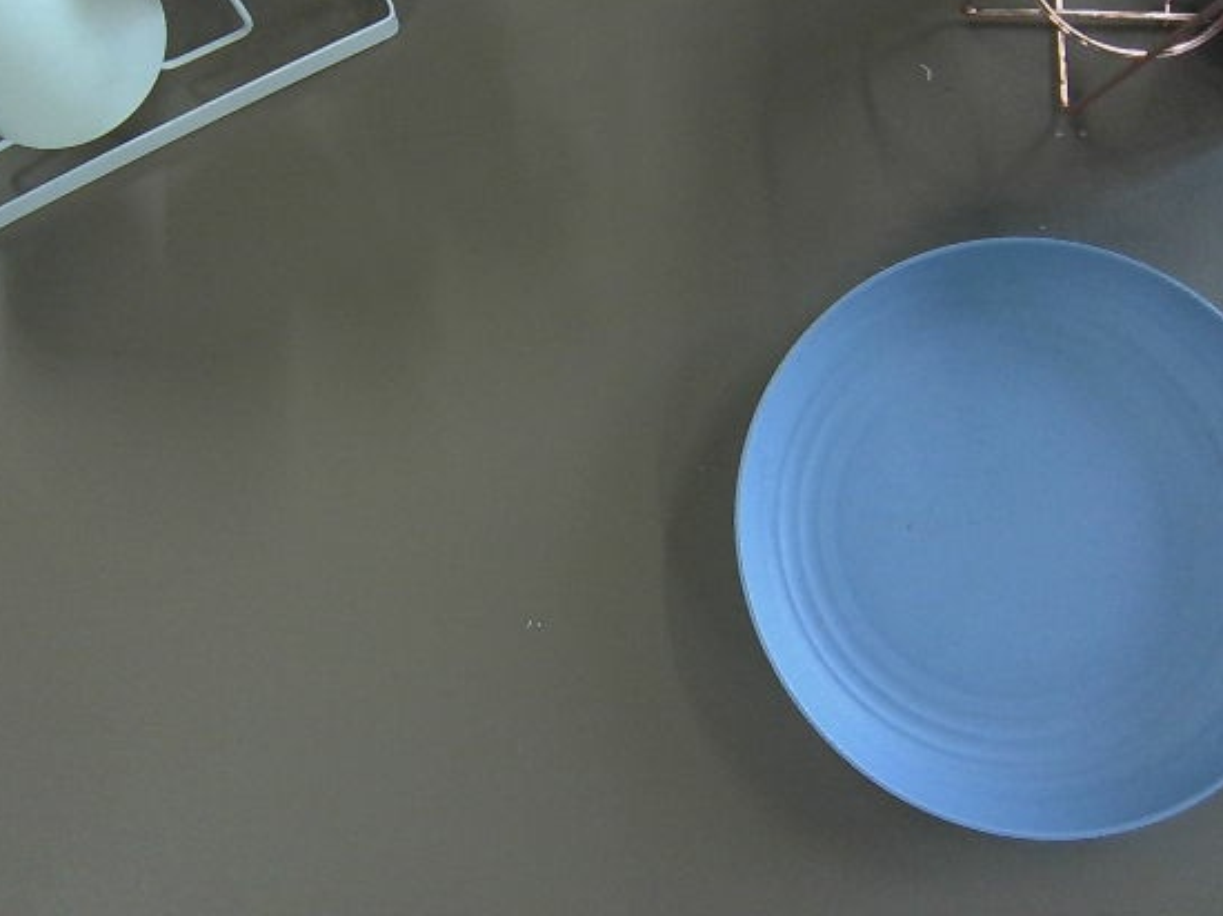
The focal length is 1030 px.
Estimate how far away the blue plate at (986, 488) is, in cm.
39.3
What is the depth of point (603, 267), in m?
0.43
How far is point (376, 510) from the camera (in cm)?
42.7
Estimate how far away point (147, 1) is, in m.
0.35
